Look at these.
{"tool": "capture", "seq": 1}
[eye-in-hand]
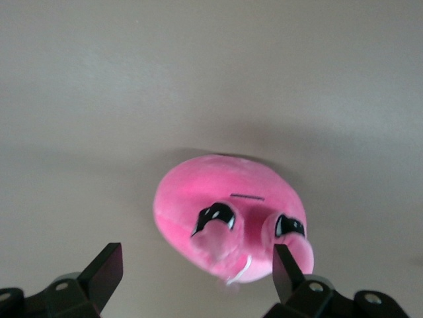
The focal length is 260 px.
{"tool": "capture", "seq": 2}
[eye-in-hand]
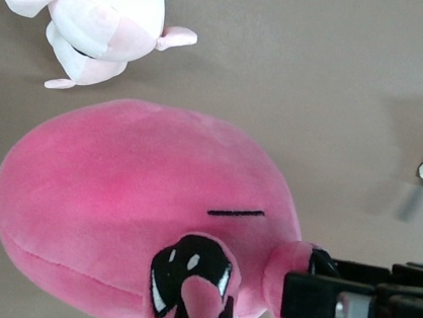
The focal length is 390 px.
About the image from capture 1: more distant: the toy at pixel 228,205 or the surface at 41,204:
surface at 41,204
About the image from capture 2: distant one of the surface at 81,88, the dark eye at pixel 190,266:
surface at 81,88
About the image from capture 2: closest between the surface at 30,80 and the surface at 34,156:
surface at 34,156
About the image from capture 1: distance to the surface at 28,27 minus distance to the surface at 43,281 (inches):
-3.1
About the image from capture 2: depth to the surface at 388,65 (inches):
27.1
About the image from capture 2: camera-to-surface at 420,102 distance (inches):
29.5
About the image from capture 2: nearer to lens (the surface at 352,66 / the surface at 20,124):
surface at 20,124
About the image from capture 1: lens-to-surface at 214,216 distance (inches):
9.1
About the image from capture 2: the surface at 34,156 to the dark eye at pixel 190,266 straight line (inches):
3.9
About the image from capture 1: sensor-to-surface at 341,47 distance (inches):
13.4
